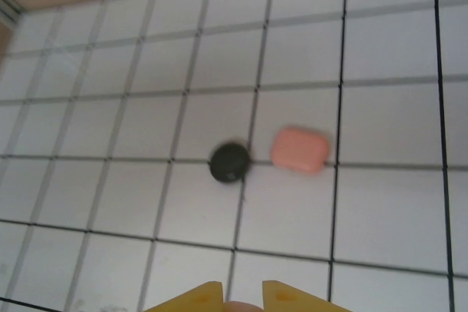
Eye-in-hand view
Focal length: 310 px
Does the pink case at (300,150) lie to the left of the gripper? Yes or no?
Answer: no
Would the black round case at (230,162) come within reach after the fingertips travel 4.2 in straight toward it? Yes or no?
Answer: no
